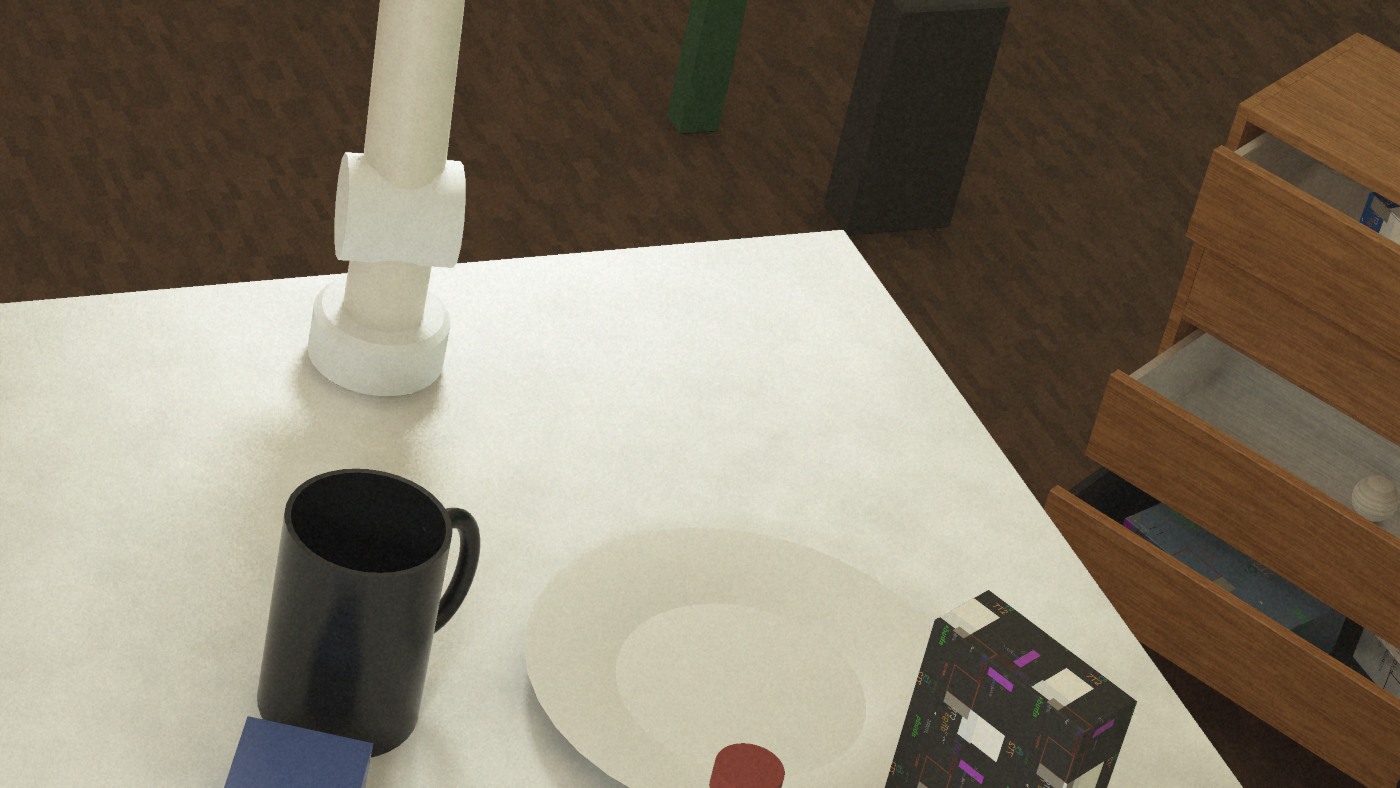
The spot at pixel column 357, row 427 has a depth from the camera of one hundred eighty-six centimetres.
The mug at column 355, row 621 has a depth from the camera of one hundred sixty centimetres.
The spot at pixel column 320, row 770 has a depth from the camera of one hundred fifty-nine centimetres.
The plate at column 724, row 659 has a depth from the camera of one hundred seventy-six centimetres.
The spot at pixel column 714, row 606 has a depth from the camera of one hundred seventy-nine centimetres.
